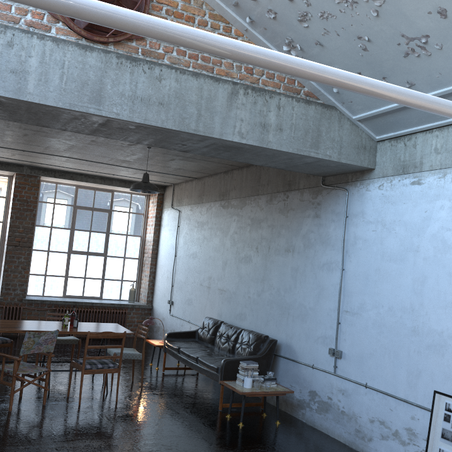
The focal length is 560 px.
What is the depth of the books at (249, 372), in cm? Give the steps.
Endpoints: (238, 372), (258, 373)
Actual size ≈ 27.6 cm
Apparent size = √((258 - 238)² + (373 - 372)²) = 20 px
Distance = focal length · actual size / apparent size = 560 · 27.6 / 20 = 772.8 cm
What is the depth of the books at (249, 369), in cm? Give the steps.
Endpoints: (238, 369), (259, 370)
Actual size ≈ 28.2 cm
Apparent size = √((259 - 238)² + (370 - 369)²) = 21 px
Distance = focal length · actual size / apparent size = 560 · 28.2 / 21 = 752.0 cm
